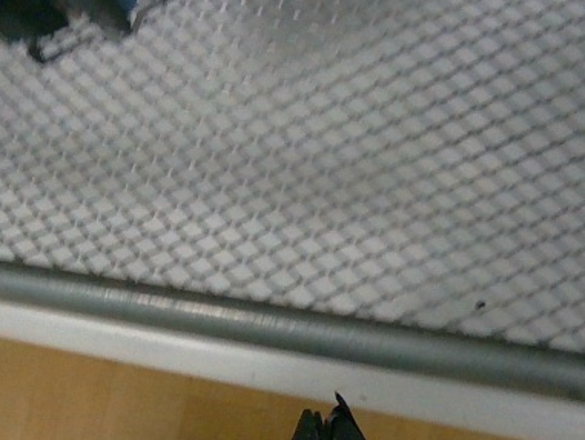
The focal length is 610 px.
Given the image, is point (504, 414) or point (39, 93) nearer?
point (504, 414)

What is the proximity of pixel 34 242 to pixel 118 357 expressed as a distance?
46 millimetres

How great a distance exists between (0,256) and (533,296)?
0.533ft

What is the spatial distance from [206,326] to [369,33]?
105mm

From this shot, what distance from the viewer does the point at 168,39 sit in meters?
0.205

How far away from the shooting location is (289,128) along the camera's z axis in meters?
0.195

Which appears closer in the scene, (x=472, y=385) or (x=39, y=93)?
(x=472, y=385)

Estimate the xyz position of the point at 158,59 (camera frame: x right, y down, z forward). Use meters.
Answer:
(-0.044, -0.052, 0.204)

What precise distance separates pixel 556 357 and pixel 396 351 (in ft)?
0.143

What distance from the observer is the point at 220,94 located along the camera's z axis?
0.199 metres

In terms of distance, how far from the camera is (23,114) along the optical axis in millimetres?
201

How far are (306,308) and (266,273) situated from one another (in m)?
0.016

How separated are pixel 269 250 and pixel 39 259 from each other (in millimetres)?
74

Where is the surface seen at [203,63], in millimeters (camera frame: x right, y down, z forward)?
(-29, -50, 202)

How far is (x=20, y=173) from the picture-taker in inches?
7.72

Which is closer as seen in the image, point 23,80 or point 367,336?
point 367,336

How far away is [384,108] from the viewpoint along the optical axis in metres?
0.194

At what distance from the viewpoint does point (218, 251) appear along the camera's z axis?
7.34 inches

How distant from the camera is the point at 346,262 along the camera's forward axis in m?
0.183

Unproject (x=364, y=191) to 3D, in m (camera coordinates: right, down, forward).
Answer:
(0.021, -0.008, 0.188)

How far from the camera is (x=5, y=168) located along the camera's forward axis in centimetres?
19.7
